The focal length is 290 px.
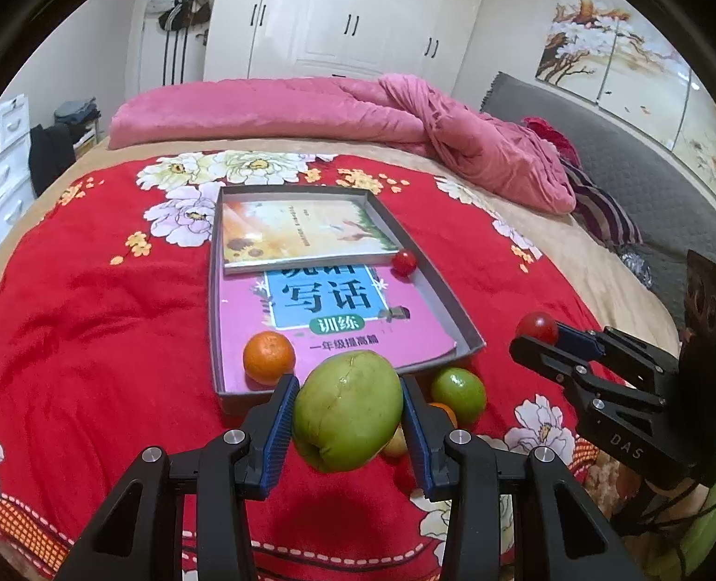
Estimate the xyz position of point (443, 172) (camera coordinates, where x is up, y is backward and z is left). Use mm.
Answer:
(322, -710, -231)

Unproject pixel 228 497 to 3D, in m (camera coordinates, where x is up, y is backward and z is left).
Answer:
(-0.046, -0.047, 0.029)

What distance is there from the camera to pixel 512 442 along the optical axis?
207 mm

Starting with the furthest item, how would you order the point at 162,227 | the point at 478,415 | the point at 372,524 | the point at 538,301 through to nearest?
the point at 538,301, the point at 162,227, the point at 478,415, the point at 372,524

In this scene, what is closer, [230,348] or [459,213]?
[230,348]

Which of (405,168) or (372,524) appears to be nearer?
(372,524)

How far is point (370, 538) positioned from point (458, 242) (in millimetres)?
397

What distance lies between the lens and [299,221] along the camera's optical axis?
0.355 m

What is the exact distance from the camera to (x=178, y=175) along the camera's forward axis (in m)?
0.375

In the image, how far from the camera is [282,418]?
0.083m

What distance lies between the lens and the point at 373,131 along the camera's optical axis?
0.728 m

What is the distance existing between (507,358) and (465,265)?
6.12 inches

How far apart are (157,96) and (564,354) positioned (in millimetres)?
979

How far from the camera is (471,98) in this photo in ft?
7.578

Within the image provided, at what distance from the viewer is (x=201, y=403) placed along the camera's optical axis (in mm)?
174

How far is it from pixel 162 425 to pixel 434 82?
326.1 cm

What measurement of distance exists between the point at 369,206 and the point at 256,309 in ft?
0.828

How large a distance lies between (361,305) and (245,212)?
0.198 m

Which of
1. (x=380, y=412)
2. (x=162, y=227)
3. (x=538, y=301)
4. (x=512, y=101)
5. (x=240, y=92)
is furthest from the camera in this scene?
(x=512, y=101)

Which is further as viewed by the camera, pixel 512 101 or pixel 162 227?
pixel 512 101

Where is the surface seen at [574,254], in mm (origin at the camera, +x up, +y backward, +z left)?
(104, -583, -560)

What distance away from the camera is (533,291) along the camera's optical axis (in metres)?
0.385

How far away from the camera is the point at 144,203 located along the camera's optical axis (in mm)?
312
